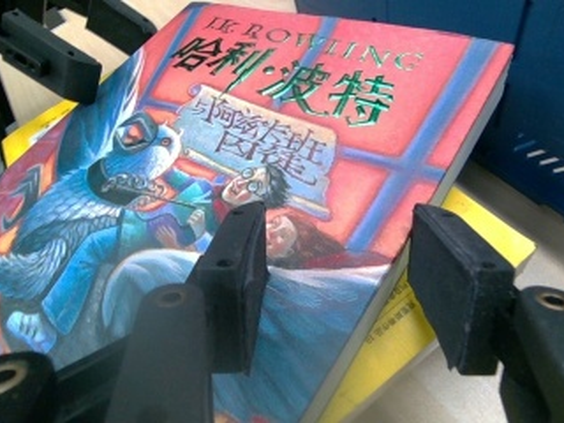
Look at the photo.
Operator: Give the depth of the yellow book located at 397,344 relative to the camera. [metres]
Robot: 0.108 metres.
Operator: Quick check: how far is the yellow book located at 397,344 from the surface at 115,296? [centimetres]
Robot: 7.9 centimetres.
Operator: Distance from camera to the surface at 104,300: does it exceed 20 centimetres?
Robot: No.
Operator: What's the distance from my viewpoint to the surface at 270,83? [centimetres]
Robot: 14.9 centimetres.
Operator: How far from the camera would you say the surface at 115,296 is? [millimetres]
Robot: 104 millimetres.
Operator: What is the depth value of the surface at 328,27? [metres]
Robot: 0.160 metres.
